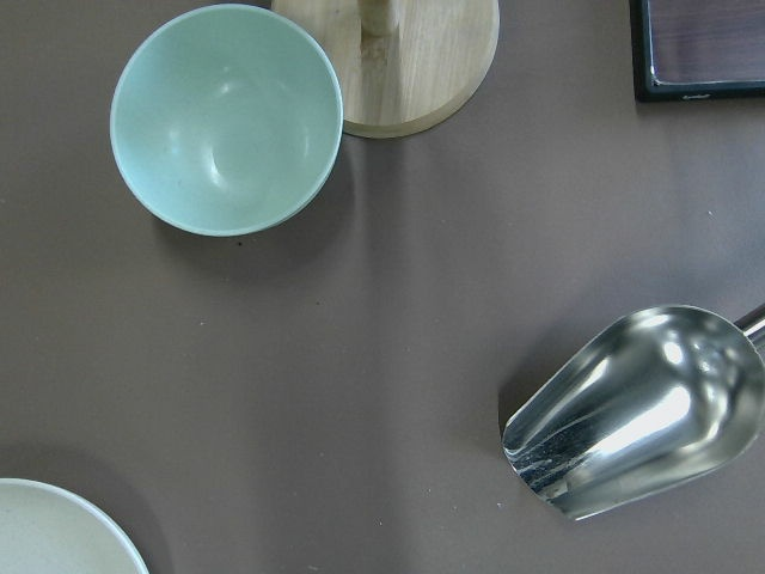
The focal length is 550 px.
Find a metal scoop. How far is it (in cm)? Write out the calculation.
Location: (658, 403)
Edges: (614, 324), (674, 484)
Apparent size = √((674 − 614)² + (484 − 324)²) = 171 px
Real size ≈ 9.8 cm
Depth = focal length × real size / apparent size = 550 × 9.8 / 171 = 31.5 cm
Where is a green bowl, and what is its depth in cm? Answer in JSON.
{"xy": [227, 126], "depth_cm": 35.9}
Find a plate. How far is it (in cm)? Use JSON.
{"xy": [56, 532], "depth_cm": 35.3}
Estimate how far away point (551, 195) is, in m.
0.354
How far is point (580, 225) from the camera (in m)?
0.351
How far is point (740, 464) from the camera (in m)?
0.335
